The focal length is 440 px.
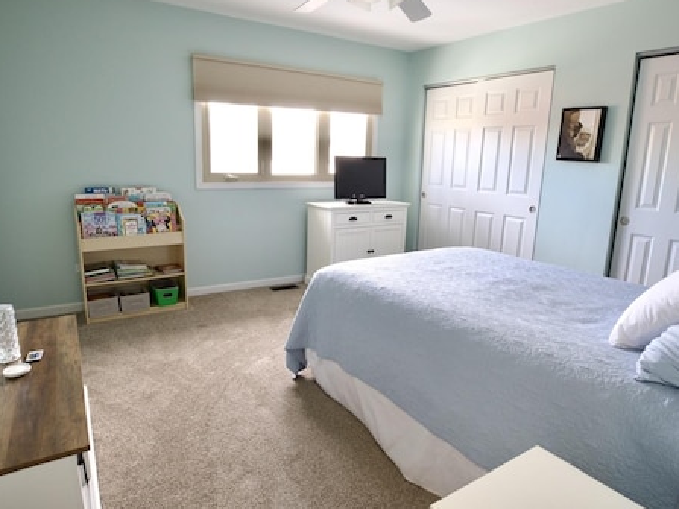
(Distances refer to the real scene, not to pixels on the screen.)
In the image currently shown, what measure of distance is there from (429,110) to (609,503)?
4.21 metres

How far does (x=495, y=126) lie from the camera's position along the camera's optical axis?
13.1 ft

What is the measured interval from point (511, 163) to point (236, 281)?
269 cm

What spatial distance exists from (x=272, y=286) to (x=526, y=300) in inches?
109

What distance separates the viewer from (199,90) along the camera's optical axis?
357cm

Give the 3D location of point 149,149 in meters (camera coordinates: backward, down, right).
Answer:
(-3.49, -0.84, -1.51)

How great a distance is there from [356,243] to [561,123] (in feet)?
6.44

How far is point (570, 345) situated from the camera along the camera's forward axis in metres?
1.47

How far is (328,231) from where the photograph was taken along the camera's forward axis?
404cm

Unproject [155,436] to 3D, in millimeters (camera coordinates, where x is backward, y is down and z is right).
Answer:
(-2023, 836, -845)

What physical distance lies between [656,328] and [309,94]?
343 cm

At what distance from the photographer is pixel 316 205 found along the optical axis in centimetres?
418

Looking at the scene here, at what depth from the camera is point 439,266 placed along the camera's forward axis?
248 centimetres

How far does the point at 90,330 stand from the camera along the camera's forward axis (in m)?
3.13

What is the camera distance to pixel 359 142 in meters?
4.65

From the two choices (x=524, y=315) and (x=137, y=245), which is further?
(x=137, y=245)

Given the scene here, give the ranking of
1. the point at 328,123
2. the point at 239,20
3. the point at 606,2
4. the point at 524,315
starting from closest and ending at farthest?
the point at 524,315 → the point at 606,2 → the point at 239,20 → the point at 328,123

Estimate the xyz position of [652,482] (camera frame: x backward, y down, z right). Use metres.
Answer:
(-1.14, 0.58, 0.79)

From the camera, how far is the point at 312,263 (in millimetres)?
4344

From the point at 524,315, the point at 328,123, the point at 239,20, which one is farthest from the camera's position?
the point at 328,123

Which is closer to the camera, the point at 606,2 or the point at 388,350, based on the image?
the point at 388,350

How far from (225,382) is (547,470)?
1.88 meters
